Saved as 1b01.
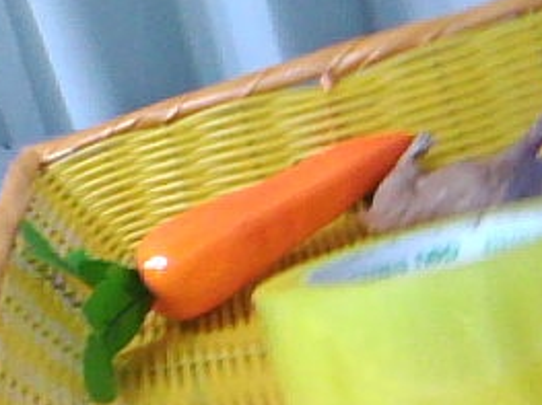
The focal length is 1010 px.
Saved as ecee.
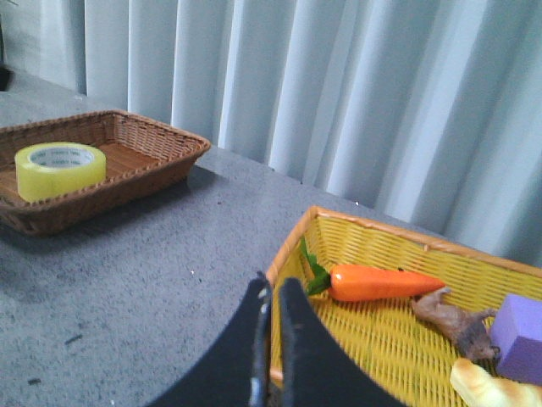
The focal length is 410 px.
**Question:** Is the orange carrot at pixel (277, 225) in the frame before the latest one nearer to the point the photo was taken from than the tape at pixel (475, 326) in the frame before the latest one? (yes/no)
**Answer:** no

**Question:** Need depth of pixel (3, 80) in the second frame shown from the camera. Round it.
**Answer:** It's about 105 cm away.

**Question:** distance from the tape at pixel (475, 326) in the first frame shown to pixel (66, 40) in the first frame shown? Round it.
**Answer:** Estimated: 50 cm.

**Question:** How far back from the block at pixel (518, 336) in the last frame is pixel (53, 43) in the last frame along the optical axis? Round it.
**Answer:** 66 cm behind.

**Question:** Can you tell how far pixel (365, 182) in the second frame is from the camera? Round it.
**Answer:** Roughly 76 cm from the viewpoint.

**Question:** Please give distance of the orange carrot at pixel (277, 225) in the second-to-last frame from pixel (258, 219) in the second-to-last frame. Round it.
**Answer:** ~1 cm

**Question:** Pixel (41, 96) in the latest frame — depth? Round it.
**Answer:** It's about 99 cm away.

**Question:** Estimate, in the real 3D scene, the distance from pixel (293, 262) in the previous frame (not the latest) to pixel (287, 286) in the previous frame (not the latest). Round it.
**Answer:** Around 14 cm.

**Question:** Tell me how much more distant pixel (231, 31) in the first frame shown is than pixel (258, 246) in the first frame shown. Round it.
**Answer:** My estimate is 28 cm.

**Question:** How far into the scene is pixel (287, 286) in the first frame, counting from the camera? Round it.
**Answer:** I'd say 29 cm.

